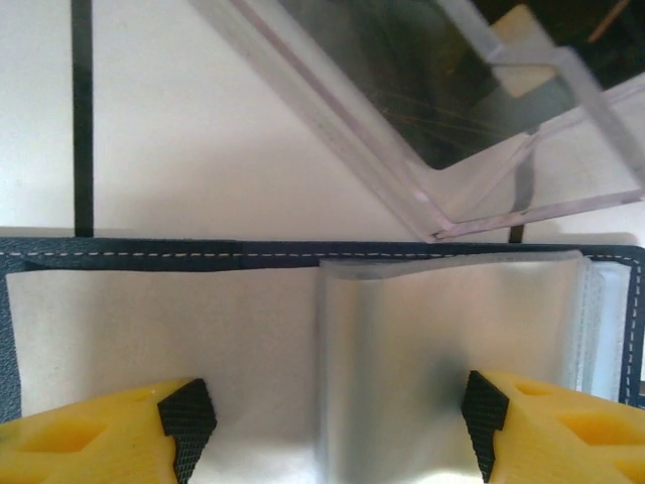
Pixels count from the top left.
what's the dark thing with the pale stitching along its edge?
it looks like a wallet or card holder with clear plastic sleeves inside.

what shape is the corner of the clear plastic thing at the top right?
it's an angular corner where straight edges meet.

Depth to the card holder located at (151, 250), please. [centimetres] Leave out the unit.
8.6

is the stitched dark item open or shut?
it's open

